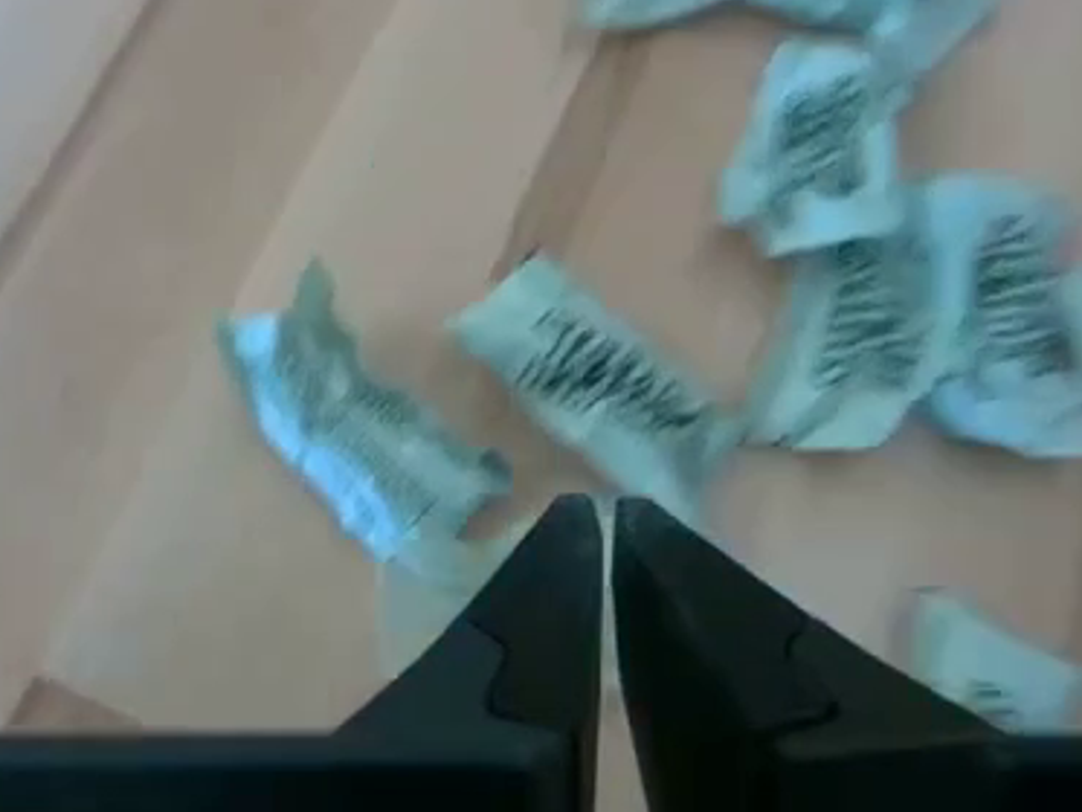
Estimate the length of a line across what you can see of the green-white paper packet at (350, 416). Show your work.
Actual size ≈ 5.1 cm
Edge pixels: (257, 317), (460, 533)
Size in the image = √((460 - 257)² + (533 - 317)²) = 296 px
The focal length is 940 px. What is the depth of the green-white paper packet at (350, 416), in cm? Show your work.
Distance from the camera = focal length · actual size / size in the image = 940 · 5.1 / 296 = 16.2 cm
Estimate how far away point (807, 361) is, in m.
0.169
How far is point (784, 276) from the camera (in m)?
0.179
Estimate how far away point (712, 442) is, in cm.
16.7
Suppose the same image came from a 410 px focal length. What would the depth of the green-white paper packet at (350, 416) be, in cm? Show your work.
Distance from the camera = focal length · actual size / size in the image = 410 · 5.1 / 296 = 7.1 cm
